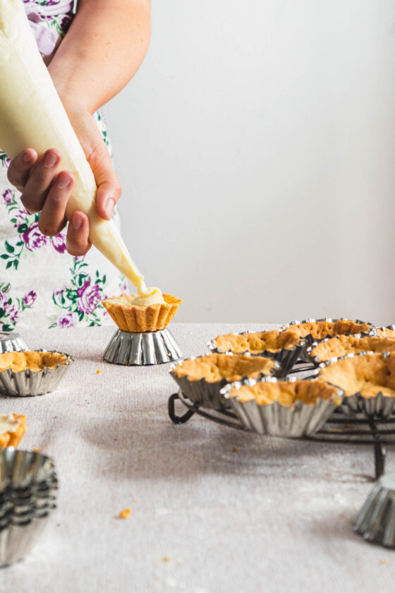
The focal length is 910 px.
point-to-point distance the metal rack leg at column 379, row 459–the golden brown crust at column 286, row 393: 76 mm
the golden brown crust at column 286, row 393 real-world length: 72 mm
